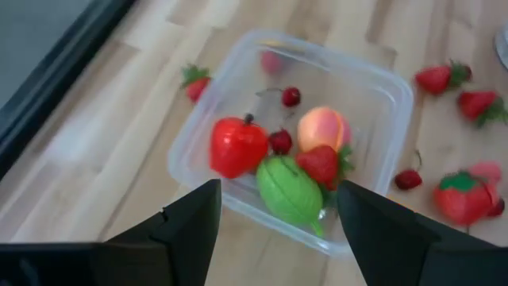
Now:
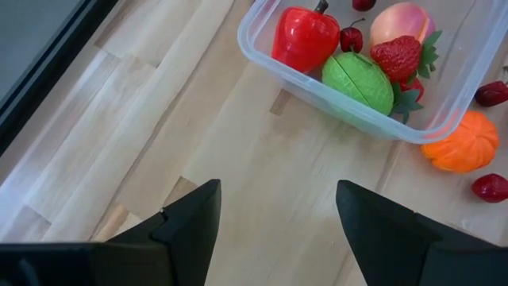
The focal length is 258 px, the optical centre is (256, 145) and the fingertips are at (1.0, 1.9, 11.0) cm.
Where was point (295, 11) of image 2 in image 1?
[226, 123]
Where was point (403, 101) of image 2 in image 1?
[331, 198]
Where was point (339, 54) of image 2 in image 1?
[269, 160]
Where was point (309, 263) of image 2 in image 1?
out of view
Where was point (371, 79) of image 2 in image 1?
[298, 188]
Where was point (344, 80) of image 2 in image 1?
[275, 190]
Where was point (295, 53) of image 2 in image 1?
[230, 160]
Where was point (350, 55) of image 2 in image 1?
[279, 163]
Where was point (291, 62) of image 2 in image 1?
[227, 168]
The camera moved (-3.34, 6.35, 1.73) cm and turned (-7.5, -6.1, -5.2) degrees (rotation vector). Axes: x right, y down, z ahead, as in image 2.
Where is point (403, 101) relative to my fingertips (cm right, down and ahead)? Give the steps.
Same point in image 1: (331, 198)
Lens distortion: small
Without the rotation = (331, 198) rotated by (7.5, 6.1, 5.2) degrees = (356, 173)
Shift in y = 173 - 101 = 72 px
Pixels from centre = 173 - 145 = 28 px
Depth = (focal length × move down - pixels from centre × move ahead) / shift = (258 × 6.35 - 28 × 1.73) / 72 = (1638.3 - 48.44) / 72 = 1589.86 / 72 = 22.1 cm
Right of the camera ≈ 12.8 cm
Down from the camera ≈ -3.9 cm
From the fingertips = (right, down, depth) - fingertips = (12.8, -3.9, 22.1) - (1.0, 1.9, 11.0) = (11.8, -5.8, 11.1) cm
If I closed now, would that point be between the fingertips? no
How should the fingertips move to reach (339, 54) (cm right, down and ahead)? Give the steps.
Same point in image 1: (269, 160)
Lens distortion: small
Without the rotation = (269, 160) rotated by (7.5, 6.1, 5.2) degrees = (297, 129)
Shift in y = 129 - 54 = 75 px
Pixels from centre = 129 - 145 = -16 px
Depth = (focal length × move down - pixels from centre × move ahead) / shift = (258 × 6.35 - (-16) × 1.73) / 75 = (1638.3 - (-27.68)) / 75 = 1665.98 / 75 = 22.2 cm
Right of the camera ≈ 7.3 cm
Down from the camera ≈ -8.0 cm
From the fingertips = (right, down, depth) - fingertips = (7.3, -8.0, 22.2) - (1.0, 1.9, 11.0) = (6.3, -9.9, 11.2) cm
If I closed now, would that point be between the fingertips? no
